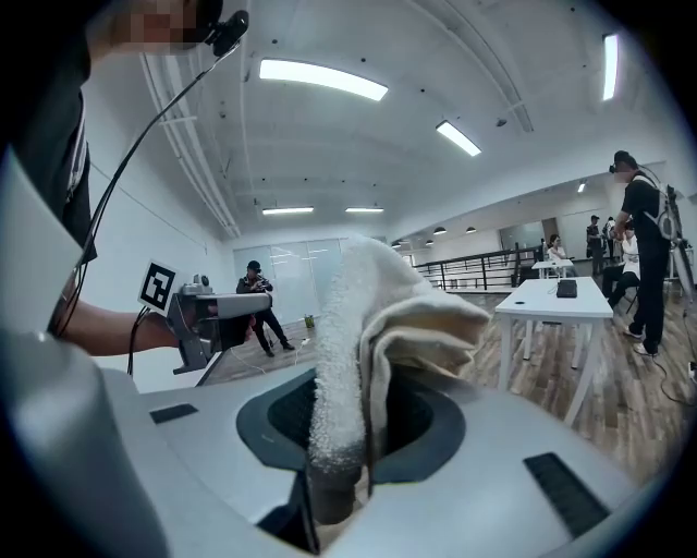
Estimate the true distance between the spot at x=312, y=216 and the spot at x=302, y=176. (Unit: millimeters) It's about 1489 mm.
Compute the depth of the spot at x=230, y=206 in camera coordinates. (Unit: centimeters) The camera is 335.7 cm from the spot at x=230, y=206.
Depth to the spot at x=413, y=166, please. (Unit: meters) Close to 3.722 m.
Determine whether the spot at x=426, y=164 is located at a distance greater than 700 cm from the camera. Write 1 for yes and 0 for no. 0
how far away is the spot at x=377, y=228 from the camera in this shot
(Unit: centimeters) Approximately 610.6 cm.
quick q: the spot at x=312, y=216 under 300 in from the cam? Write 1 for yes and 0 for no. 1
